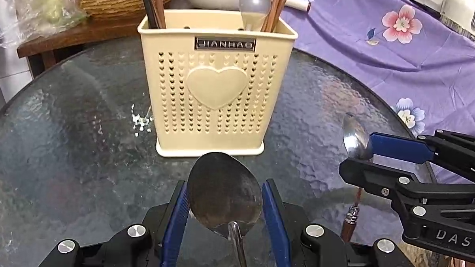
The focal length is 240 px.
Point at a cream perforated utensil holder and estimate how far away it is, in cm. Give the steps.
Pixel: (213, 75)
Edges: (148, 84), (281, 81)
Size in the image = √((281 − 148)² + (84 − 81)²) = 133 px
Real size ≈ 12.8 cm
Depth = focal length × real size / size in the image = 240 × 12.8 / 133 = 23.1 cm
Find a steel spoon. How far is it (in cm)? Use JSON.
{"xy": [224, 192], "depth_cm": 11.3}
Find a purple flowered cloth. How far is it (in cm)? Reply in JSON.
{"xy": [421, 71], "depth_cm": 56.4}
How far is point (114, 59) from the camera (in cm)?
46.8
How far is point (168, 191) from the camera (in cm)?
24.8
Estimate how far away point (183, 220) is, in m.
0.102
